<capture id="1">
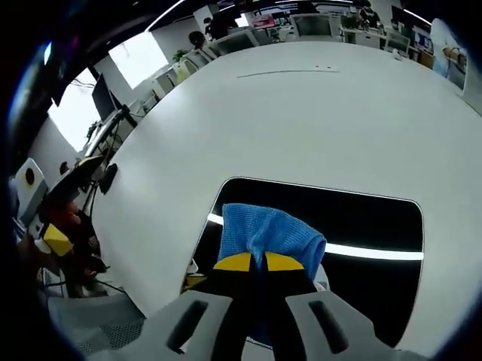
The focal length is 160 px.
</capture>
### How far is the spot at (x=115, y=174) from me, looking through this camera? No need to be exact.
approx. 370 millimeters

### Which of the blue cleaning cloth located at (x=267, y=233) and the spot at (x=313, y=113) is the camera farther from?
the spot at (x=313, y=113)

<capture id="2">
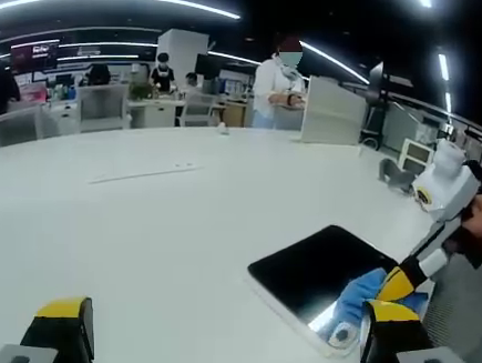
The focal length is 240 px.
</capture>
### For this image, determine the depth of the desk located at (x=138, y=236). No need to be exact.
approx. 347 millimeters

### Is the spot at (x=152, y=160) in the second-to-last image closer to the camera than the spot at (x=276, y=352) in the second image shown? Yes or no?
no

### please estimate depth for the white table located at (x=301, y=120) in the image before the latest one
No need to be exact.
approx. 211 millimeters

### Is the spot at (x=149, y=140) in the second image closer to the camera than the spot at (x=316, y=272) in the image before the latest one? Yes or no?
no

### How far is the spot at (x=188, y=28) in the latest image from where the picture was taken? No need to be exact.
approx. 3151 millimeters

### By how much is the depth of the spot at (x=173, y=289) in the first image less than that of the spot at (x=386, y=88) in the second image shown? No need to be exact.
1555 millimeters

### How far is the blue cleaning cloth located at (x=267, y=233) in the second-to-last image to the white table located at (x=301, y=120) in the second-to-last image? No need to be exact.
approx. 175 millimeters

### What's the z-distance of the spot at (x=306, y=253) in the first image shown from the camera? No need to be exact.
approx. 103 millimeters

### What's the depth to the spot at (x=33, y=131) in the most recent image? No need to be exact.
approx. 749 millimeters

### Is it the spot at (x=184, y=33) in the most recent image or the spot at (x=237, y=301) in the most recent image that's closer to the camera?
the spot at (x=237, y=301) in the most recent image

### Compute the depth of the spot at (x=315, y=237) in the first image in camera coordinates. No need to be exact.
approx. 105 millimeters

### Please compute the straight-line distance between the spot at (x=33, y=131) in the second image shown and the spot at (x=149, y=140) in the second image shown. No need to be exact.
approx. 600 millimeters

